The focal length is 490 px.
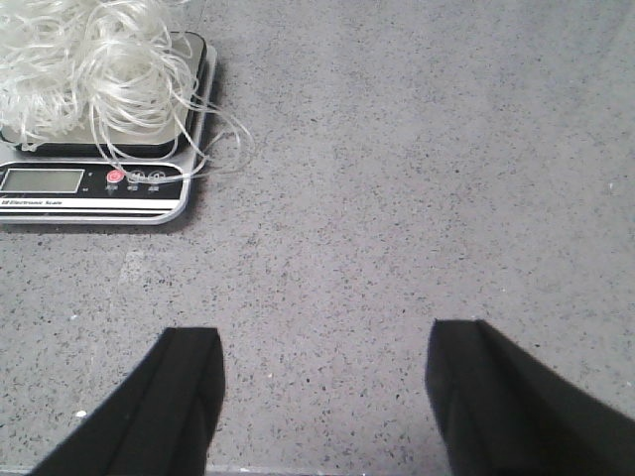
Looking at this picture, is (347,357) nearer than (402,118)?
Yes

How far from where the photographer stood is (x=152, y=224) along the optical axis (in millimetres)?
350

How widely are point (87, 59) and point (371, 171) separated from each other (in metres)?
0.216

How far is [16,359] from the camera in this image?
29.1 centimetres

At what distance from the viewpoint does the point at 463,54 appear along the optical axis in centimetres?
47.4

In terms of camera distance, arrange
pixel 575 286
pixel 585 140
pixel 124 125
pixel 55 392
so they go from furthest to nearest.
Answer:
pixel 585 140 → pixel 124 125 → pixel 575 286 → pixel 55 392

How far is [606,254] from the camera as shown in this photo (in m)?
0.336

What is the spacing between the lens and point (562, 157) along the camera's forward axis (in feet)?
1.281

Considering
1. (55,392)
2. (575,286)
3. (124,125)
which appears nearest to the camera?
(55,392)

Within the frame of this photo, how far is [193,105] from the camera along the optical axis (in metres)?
0.378

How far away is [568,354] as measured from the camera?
0.964 feet

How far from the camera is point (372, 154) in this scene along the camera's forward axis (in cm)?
39.3

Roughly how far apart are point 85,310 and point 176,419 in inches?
10.40

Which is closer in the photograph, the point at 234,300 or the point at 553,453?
the point at 553,453

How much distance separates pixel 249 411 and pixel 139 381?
0.661 feet

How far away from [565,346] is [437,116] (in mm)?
212

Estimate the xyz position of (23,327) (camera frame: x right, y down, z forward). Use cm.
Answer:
(-17.9, 6.2, 30.3)

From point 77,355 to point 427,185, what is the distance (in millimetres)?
263

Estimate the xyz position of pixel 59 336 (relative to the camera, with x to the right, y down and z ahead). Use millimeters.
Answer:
(-155, 67, 300)

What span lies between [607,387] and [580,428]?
0.257m

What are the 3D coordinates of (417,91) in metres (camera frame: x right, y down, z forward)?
(0.092, -0.121, 0.440)

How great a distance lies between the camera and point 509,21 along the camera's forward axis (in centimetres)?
50.7

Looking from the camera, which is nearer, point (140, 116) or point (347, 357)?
point (347, 357)
